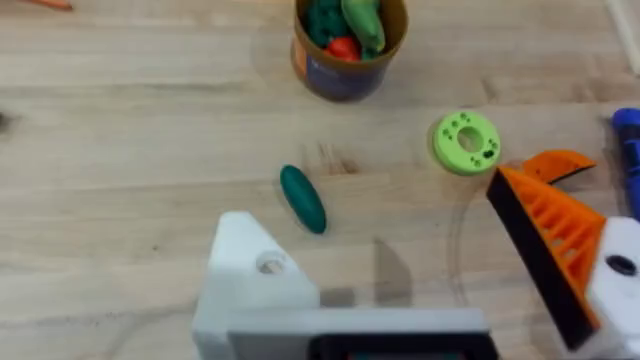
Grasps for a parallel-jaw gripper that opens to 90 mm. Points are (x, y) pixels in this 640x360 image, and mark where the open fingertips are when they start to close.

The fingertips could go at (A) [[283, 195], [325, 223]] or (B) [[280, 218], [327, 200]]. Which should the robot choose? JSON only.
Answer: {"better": "B", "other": "finger_hits_object"}

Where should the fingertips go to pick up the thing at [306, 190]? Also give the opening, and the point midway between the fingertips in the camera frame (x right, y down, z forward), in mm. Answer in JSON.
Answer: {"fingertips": [[281, 213], [320, 195]], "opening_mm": 55, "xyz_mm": [-19, 25, 452]}

